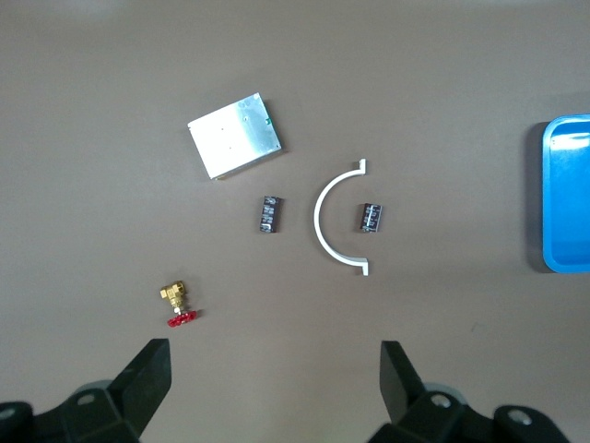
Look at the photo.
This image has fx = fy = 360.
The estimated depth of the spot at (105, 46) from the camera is 0.622 m.
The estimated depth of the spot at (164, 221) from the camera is 0.646 m.
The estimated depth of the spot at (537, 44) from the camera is 0.605 m.
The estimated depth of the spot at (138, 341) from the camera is 0.665 m.
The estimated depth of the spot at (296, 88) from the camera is 0.621 m.
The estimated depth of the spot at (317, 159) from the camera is 0.631 m.
